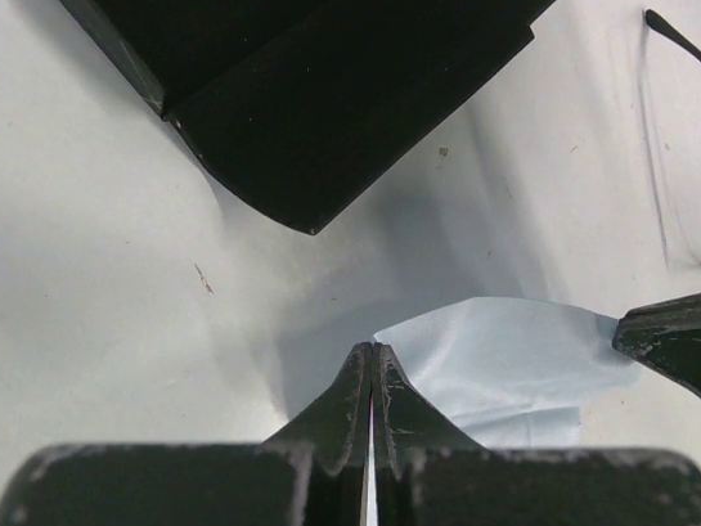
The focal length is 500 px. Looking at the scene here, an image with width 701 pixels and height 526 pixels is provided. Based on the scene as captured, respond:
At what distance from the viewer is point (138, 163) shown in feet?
0.511

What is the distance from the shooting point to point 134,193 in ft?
0.509

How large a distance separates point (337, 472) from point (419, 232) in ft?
0.523

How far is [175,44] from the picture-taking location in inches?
5.69

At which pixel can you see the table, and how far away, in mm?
(90, 291), 150 mm

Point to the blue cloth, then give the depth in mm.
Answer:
(515, 362), 194 mm

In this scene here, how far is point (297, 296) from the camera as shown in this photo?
175mm

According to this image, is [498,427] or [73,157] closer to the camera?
[73,157]

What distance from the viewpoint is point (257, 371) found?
0.169m

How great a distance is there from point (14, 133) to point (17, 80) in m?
0.015

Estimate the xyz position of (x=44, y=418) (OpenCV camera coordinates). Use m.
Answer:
(-0.086, 0.044, 0.144)

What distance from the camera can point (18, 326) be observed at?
0.467ft

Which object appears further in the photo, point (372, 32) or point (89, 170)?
point (372, 32)

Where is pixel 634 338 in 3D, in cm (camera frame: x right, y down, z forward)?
(9.9, 2.6, 16.8)

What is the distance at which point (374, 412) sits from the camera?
0.092 metres

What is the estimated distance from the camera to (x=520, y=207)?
0.217m

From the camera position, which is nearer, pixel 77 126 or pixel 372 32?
pixel 77 126

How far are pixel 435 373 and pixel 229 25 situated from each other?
0.136 meters

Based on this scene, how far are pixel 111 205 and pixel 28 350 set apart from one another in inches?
1.83
